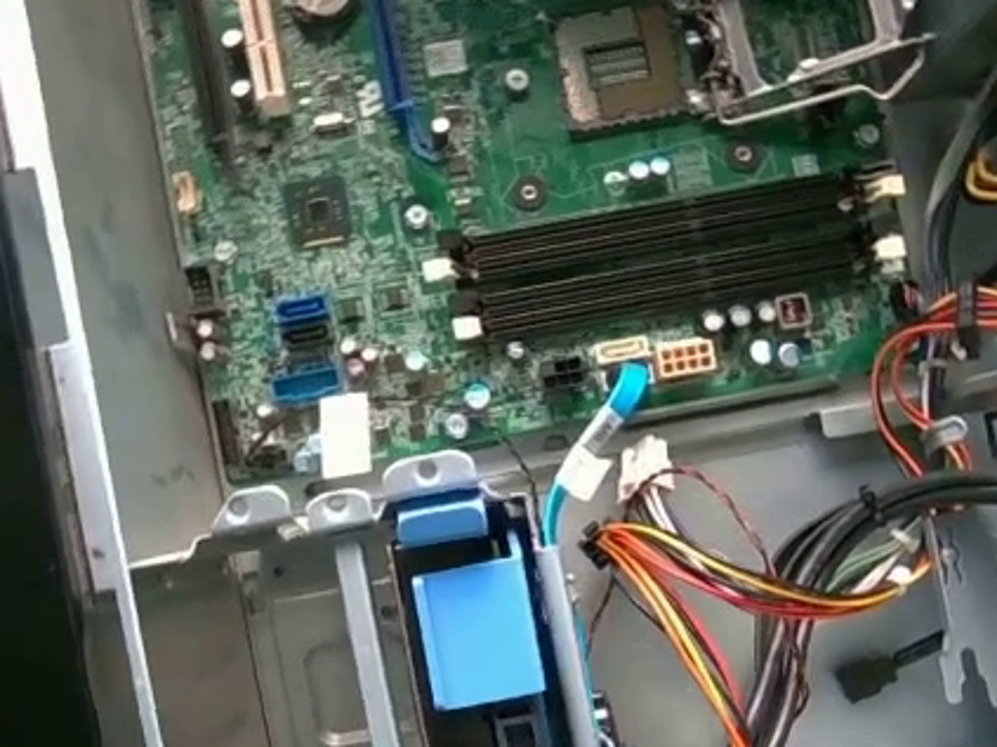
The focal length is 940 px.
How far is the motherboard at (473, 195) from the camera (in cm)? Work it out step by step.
Physical size: about 23.6 cm
Opposite edges: (172, 200), (896, 189)
Apparent size = sqrt((896 - 172)^2 + (200 - 189)^2) = 724 px
Distance = focal length * physical size / apparent size = 940 * 23.6 / 724 = 30.6 cm
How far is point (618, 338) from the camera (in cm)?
31.4
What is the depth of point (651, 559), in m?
0.29
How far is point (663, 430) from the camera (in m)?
0.32
